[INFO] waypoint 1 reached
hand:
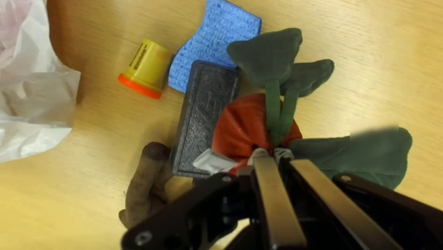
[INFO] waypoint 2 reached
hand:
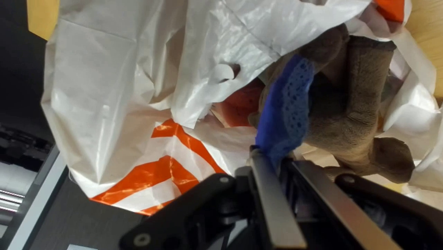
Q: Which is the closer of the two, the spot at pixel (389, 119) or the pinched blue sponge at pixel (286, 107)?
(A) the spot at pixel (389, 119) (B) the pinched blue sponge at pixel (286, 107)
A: (B)
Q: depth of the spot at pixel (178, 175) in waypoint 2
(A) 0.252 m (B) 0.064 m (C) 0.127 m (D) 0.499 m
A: (A)
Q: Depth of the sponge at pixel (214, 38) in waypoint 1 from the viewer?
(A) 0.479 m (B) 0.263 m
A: (B)
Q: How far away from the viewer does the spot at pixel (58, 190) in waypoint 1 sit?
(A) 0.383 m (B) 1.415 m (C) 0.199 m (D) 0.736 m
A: (A)
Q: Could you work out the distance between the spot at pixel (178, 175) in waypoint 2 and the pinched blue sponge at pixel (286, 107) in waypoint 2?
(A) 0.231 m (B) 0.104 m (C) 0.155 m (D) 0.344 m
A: (C)
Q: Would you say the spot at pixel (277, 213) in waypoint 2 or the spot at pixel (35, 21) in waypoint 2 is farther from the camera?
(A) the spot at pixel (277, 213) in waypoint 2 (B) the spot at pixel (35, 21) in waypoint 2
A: (B)
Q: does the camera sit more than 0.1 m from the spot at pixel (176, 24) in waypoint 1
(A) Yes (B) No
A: (A)
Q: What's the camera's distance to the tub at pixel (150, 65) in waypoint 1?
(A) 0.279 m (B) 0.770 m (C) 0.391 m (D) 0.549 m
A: (A)
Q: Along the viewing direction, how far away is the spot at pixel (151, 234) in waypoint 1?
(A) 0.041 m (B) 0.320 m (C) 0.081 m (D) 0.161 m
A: (C)
